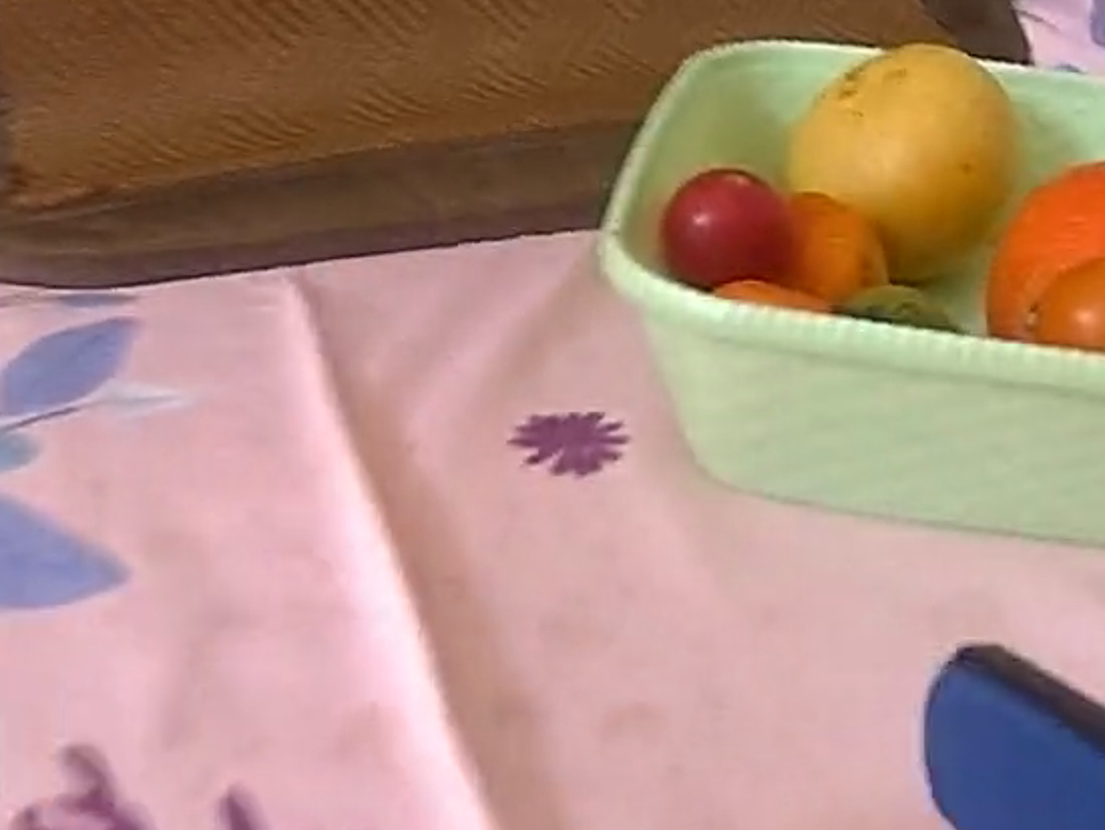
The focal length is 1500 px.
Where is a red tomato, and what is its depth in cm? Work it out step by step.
Location: (726, 226)
Edges: (661, 230), (790, 230)
Size in the image = 790 - 661 = 129 px
Actual size: about 2.9 cm
Depth = focal length * actual size / size in the image = 1500 * 2.9 / 129 = 33.7 cm
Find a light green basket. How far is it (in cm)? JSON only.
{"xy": [804, 406], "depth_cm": 29.5}
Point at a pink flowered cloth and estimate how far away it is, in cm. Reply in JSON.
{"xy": [424, 734], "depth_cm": 25.3}
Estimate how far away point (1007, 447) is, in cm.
28.4
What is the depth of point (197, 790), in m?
0.244
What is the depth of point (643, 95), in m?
0.486
